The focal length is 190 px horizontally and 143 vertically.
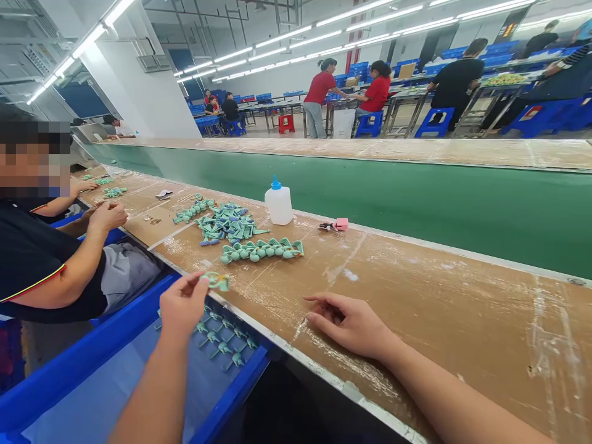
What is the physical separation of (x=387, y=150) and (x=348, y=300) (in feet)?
3.607

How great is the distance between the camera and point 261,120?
17.515 ft

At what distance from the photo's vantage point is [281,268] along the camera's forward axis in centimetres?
48.0

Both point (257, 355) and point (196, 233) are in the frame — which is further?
point (196, 233)

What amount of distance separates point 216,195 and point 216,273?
1.910 ft

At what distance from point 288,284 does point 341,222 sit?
265mm

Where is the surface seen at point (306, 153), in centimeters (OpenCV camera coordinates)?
(5.6, -53.8, 117.6)

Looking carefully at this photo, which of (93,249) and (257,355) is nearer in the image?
(257,355)

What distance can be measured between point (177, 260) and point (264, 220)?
0.317 metres

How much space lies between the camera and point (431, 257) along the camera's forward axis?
1.628ft

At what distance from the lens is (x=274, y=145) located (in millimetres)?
1403

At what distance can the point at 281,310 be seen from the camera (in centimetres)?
39.0

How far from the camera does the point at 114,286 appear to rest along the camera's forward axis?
566 mm

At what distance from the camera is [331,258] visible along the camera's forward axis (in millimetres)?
501

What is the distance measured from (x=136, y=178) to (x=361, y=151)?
146.6 centimetres

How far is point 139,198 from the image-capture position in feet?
2.925

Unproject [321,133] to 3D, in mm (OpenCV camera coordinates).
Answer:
(387, -1930, 3334)

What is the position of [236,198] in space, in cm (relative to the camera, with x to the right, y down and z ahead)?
(-25.7, -13.1, 80.1)

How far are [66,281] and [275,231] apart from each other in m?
0.566

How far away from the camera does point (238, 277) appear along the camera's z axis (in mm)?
461
